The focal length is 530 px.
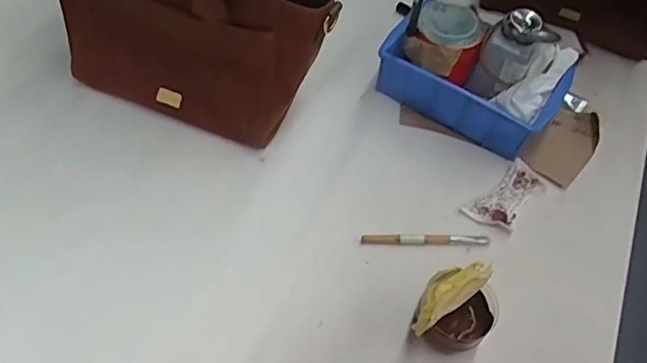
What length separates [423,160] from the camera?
59.4 centimetres

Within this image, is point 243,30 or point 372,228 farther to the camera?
point 372,228

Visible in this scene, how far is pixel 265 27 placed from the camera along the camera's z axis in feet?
1.585

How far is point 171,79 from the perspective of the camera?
57.2cm

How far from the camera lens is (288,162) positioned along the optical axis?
22.32 inches

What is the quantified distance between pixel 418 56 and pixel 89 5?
1.202ft

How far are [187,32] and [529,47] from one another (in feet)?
1.186

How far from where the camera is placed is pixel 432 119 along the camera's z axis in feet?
2.083

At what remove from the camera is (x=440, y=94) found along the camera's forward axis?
59.8 cm

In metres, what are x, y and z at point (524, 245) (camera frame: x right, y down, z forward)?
(0.207, 0.066, 0.547)

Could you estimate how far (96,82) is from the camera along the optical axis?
0.602 meters

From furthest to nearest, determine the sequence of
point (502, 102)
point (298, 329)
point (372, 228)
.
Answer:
point (502, 102) > point (372, 228) > point (298, 329)

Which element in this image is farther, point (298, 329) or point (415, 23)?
point (415, 23)

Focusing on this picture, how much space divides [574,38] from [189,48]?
1.661ft

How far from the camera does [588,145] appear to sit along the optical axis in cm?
61.7

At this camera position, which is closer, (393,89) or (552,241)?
(552,241)

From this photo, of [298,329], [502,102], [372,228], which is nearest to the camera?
[298,329]

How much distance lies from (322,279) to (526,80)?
0.327 metres

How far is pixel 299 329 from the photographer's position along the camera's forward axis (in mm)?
474

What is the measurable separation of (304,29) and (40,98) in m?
0.303

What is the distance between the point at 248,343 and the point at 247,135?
0.705 ft

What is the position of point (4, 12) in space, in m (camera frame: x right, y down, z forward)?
(-0.390, -0.207, 0.651)

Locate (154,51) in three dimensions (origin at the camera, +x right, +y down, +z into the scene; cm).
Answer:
(-17.7, -13.7, 56.0)
